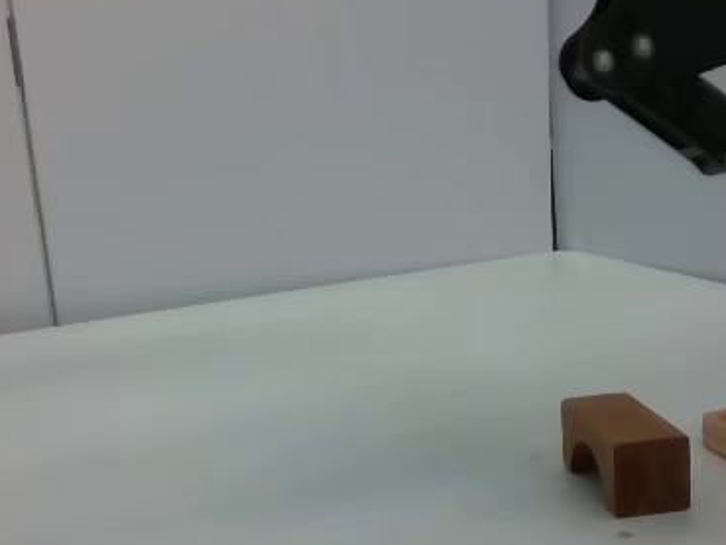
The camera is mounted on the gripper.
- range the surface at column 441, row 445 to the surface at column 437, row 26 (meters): 0.46
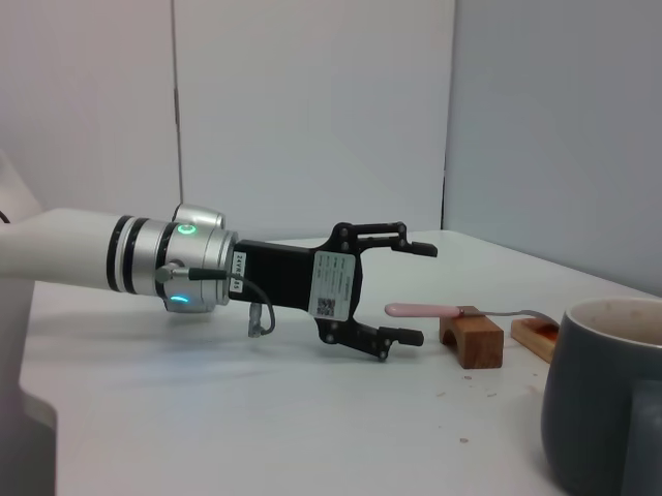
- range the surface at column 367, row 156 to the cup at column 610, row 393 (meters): 0.68
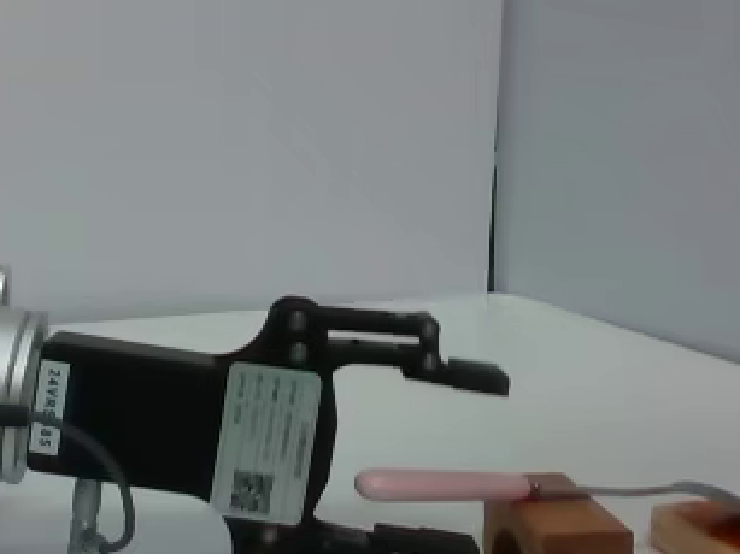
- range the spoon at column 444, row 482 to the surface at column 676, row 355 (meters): 0.41
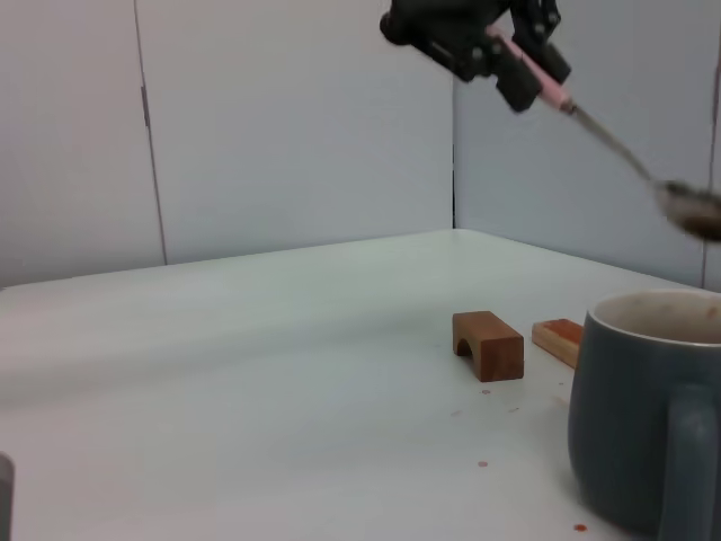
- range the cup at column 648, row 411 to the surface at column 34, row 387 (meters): 0.39
